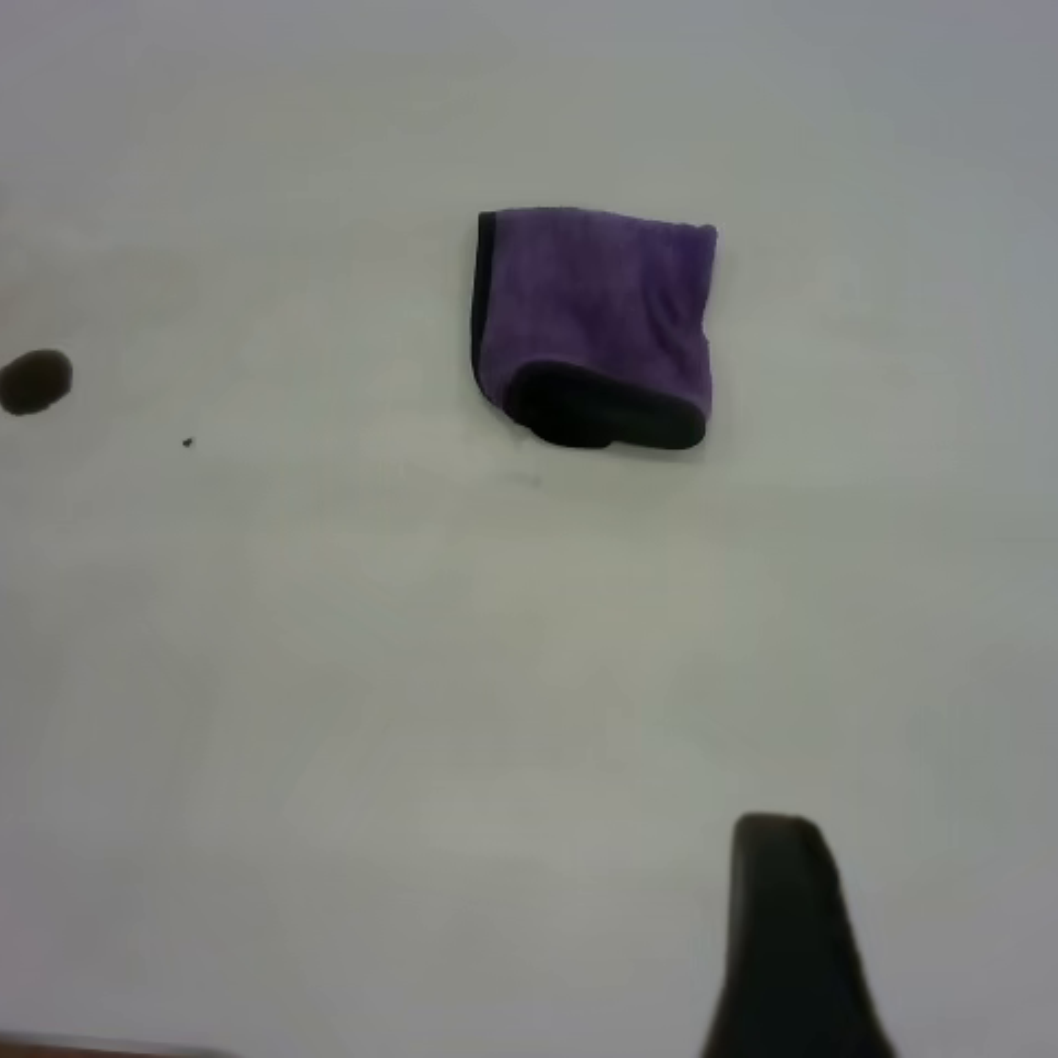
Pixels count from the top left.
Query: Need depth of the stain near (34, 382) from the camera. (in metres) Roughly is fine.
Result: 0.60 metres or so.
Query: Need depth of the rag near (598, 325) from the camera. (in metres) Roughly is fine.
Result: 0.59 metres or so.
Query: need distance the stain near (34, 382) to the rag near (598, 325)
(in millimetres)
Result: ~251 millimetres
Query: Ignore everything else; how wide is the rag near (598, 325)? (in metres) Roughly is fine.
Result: It measures about 0.10 metres.
